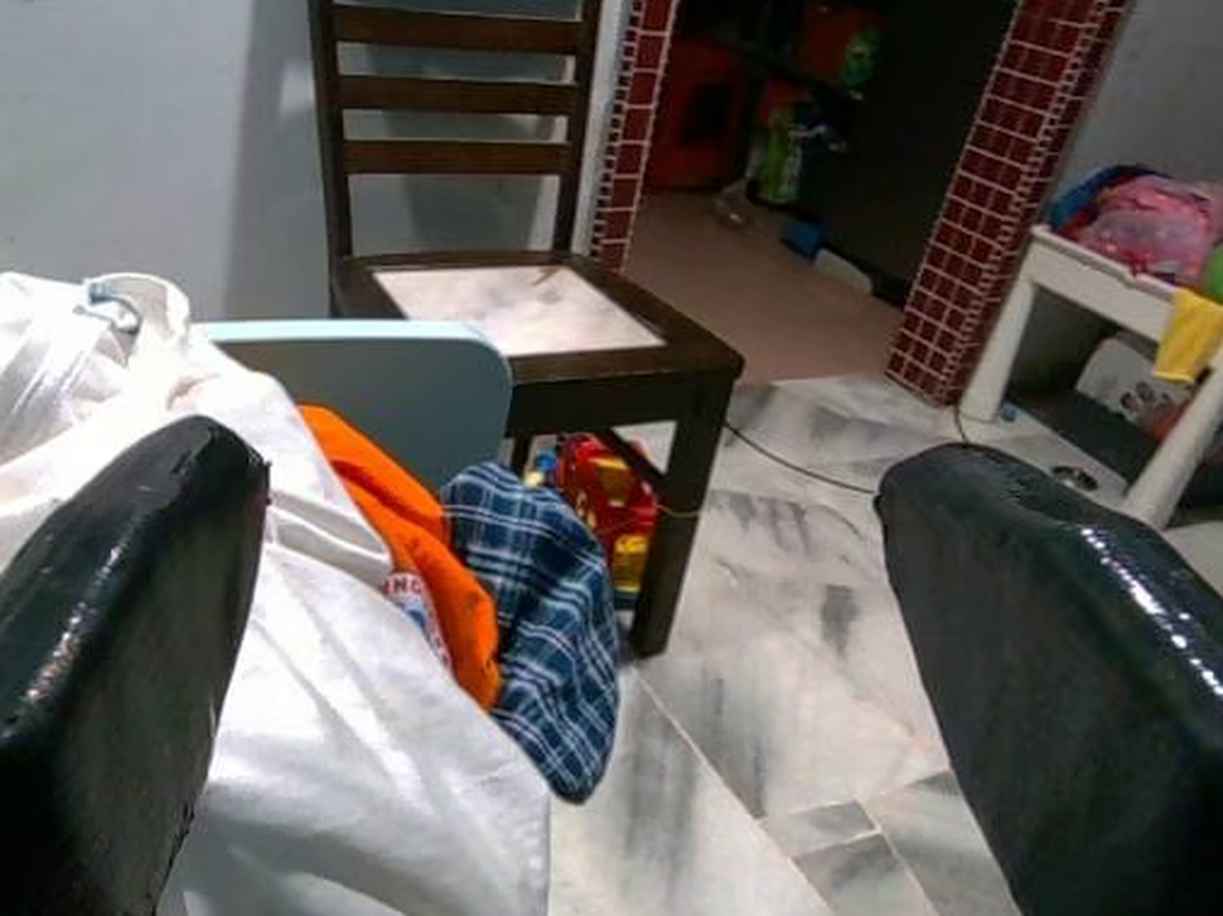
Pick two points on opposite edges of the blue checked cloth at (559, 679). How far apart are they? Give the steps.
Actual size: about 14.2 cm
Opposite edges: (508, 473), (588, 794)
Size in the image = sqrt((588 - 508)^2 + (794 - 473)^2) = 331 px
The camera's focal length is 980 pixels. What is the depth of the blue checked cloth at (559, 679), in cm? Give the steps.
Distance = focal length * actual size / size in the image = 980 * 14.2 / 331 = 42.0 cm
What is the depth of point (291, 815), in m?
0.23
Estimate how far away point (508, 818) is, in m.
0.30
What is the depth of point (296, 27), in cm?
116.8
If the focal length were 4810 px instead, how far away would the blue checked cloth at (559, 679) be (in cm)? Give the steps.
Distance = focal length * actual size / size in the image = 4810 * 14.2 / 331 = 206.4 cm
